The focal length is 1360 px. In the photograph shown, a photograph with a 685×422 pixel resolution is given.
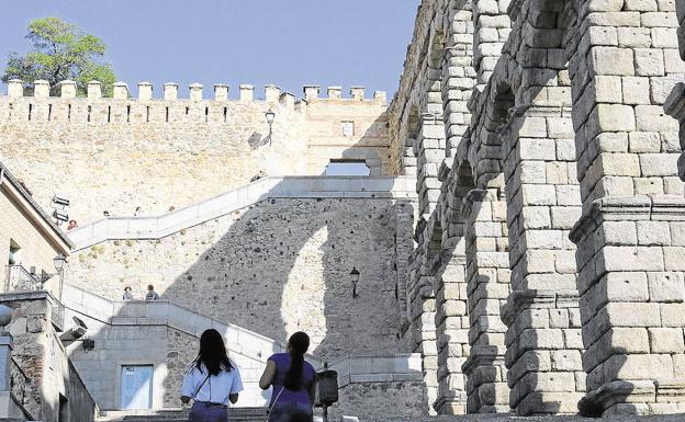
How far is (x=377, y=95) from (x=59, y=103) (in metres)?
9.60

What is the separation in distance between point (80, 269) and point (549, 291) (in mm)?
16772

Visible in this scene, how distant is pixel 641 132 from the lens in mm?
12797

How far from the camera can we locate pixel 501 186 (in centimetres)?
1866

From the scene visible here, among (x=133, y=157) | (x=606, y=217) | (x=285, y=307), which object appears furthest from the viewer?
(x=133, y=157)

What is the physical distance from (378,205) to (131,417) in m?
13.3

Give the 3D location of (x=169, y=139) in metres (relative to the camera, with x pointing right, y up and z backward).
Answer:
(-5.12, 2.11, -40.31)

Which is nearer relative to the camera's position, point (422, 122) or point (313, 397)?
point (313, 397)

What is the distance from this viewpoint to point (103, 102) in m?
40.6

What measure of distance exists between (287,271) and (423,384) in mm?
6977

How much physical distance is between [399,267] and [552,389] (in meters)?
15.4

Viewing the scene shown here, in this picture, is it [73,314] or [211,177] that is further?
[211,177]

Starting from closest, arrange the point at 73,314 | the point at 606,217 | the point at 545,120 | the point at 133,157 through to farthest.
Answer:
the point at 606,217
the point at 545,120
the point at 73,314
the point at 133,157

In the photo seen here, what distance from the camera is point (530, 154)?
15.2 m

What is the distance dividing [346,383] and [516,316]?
351 inches

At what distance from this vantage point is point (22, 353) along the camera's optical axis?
1730 cm

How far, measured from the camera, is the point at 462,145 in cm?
1995

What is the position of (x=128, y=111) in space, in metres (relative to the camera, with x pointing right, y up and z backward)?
(-6.37, 2.98, -40.59)

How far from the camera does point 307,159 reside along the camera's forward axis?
4153 centimetres

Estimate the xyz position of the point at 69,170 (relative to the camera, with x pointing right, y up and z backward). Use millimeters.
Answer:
(-7890, 1175, -39375)

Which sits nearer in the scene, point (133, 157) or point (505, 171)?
point (505, 171)

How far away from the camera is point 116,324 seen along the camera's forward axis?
24.8 metres

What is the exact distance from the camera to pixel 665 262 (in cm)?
1227
